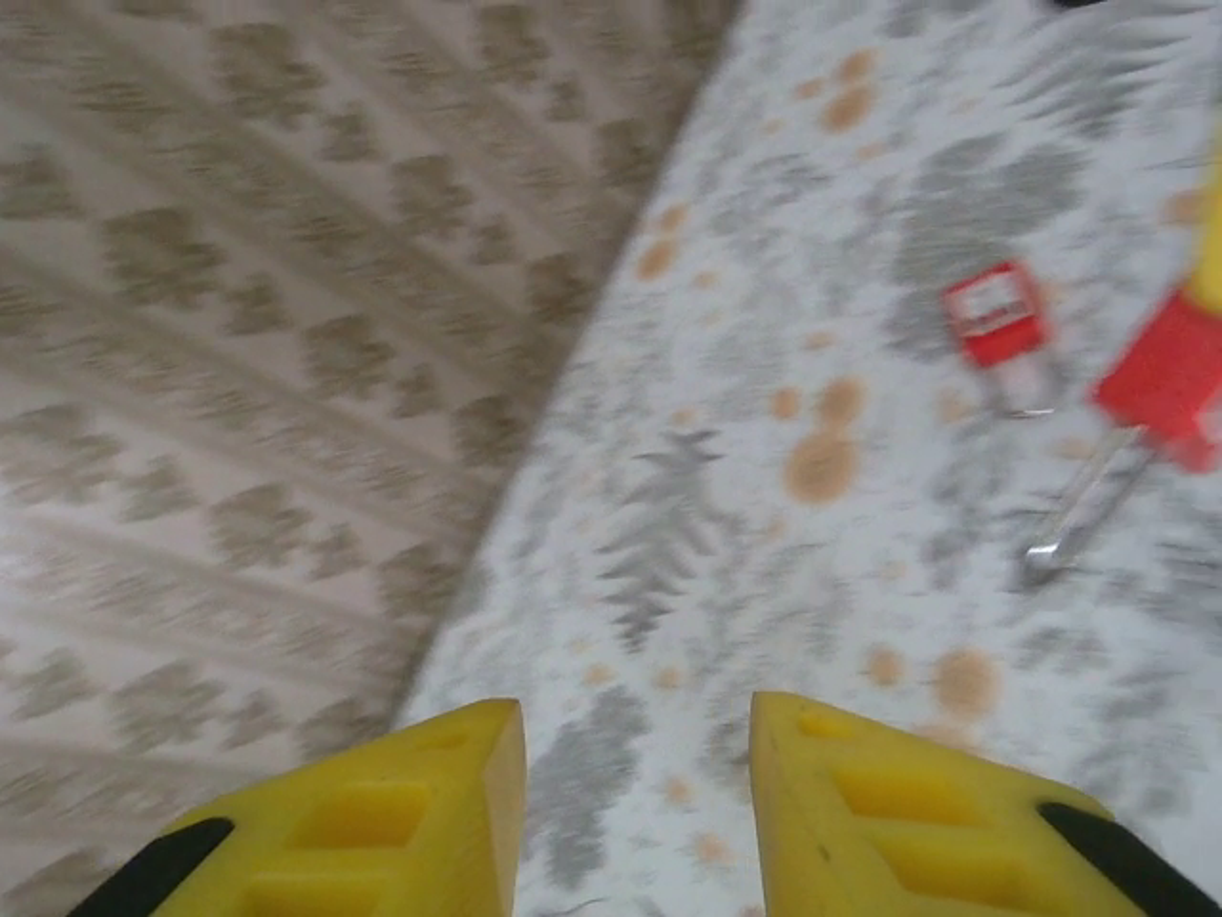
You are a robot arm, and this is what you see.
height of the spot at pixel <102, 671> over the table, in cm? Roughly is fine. 21 centimetres
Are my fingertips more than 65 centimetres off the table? no
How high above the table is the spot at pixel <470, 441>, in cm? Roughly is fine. 3 centimetres
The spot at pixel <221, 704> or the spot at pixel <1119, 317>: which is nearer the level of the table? the spot at pixel <1119, 317>
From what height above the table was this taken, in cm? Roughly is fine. 36 centimetres
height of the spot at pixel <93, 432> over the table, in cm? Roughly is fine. 28 centimetres
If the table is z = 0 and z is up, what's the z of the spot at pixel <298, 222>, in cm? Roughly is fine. 23 centimetres
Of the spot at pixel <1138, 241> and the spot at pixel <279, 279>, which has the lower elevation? the spot at pixel <1138, 241>
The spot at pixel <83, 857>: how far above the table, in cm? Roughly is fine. 16 centimetres
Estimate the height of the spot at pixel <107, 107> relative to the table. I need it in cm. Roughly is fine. 35 centimetres
